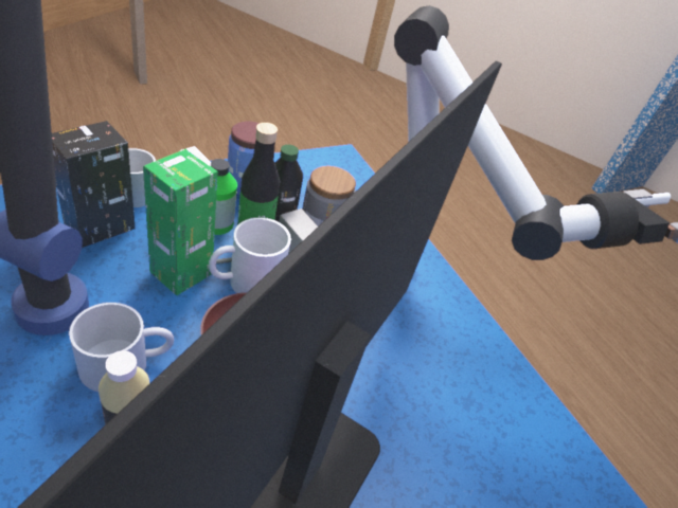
Operator: is the box located at (180, 219) further away than 100 centimetres from cam
Robot: no
Operator: What's the distance from my viewpoint to pixel (185, 419) in centimetres? A rough figure will do. Spell it out.
Robot: twenty-six centimetres
Operator: For the log: distance between the mug located at (109, 338) and the box located at (180, 219) in centimetres? A rough figure will do. Spell it out.
Robot: nineteen centimetres
Operator: how much behind pixel (298, 235) is pixel (481, 301)
Measure in centimetres. A rough figure will do. Spell it out.
Robot: one hundred twenty-seven centimetres
Operator: depth from camera for the mug located at (109, 338)
Measure in centimetres. A rough figure will do. Spell it out.
Robot: seventy-four centimetres
Operator: What depth does the camera see pixel (42, 431) at in centimetres? A rough figure will do. Spell it out.
Robot: sixty-five centimetres
